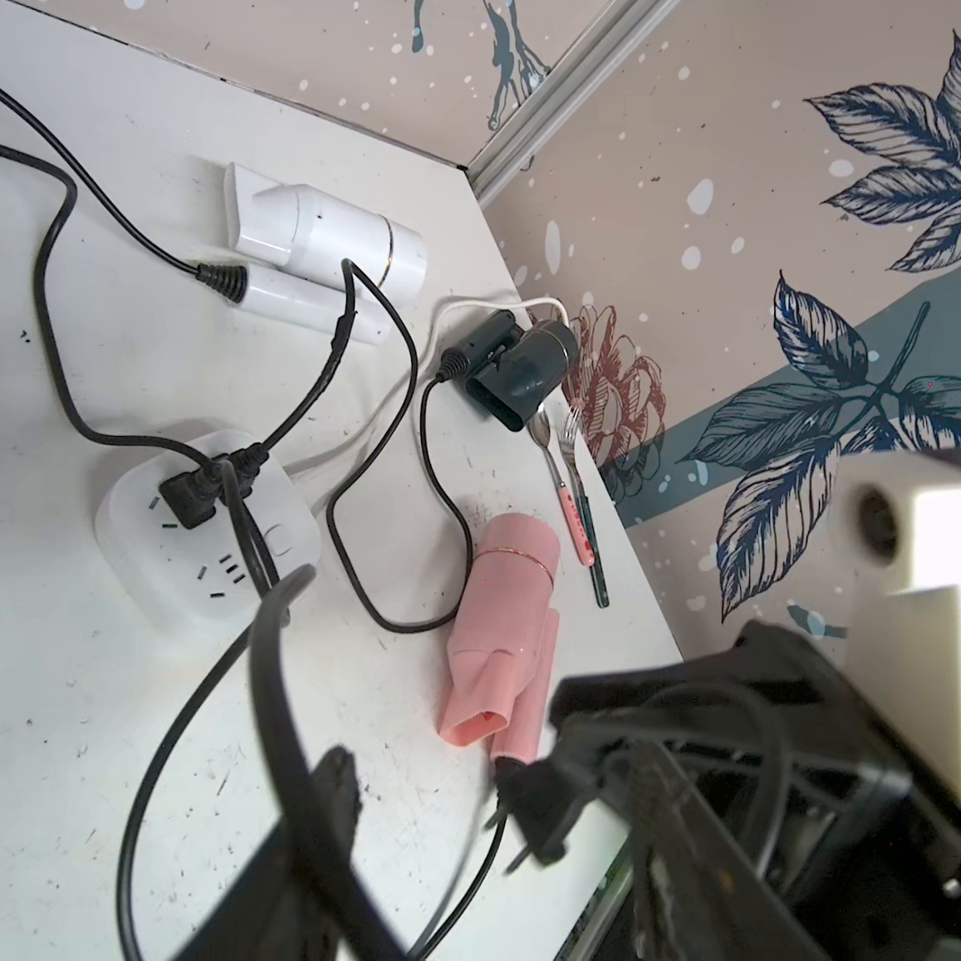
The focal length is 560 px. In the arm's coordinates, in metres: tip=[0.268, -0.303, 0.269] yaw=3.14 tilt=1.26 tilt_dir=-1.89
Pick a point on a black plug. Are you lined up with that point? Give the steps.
Black plug: pixel (545, 813)
Going straight down, the gripper lands at: (84, 858)
Gap right in the picture ≈ 0.073 m
Gap up in the picture ≈ 0.004 m
Picture right, in the arm's axes = (cos(yaw), sin(yaw)) = (cos(3.14), sin(3.14)) = (-1.000, 0.002)
Picture up, in the arm's axes = (-sin(yaw), cos(yaw)) = (-0.002, -1.000)
Move = gap right · picture right + gap up · picture up = 0.073 · (-1.000, 0.002) + 0.004 · (-0.002, -1.000) = (-0.073, -0.004) m
New position = tip + move = (0.268, -0.303) + (-0.073, -0.004) = (0.195, -0.307) m
Distance to move = √((-0.073)² + (-0.004)²) = 0.073 m
Lined up (within 0.02 m)? 0.073 ≥ 0.02, so no
